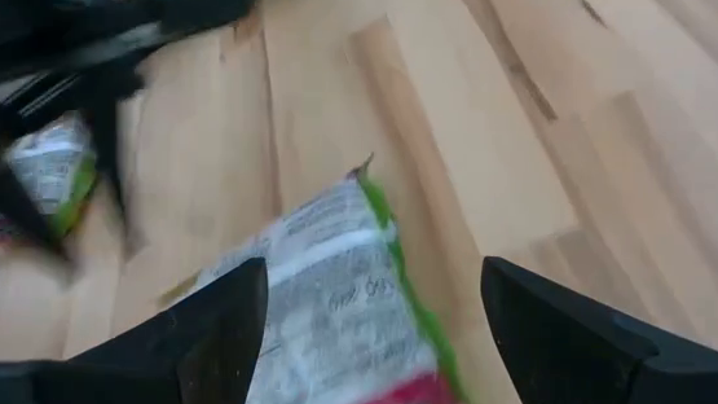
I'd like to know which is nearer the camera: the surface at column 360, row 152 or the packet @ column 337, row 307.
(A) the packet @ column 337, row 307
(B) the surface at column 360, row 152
A

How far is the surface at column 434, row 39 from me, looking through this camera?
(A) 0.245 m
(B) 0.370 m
A

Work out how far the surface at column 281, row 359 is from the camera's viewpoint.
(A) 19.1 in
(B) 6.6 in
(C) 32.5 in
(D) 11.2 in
B

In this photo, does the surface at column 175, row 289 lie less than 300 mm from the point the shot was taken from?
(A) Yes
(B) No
A

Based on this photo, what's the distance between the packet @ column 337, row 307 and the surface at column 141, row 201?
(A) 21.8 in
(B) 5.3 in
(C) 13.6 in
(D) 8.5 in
D

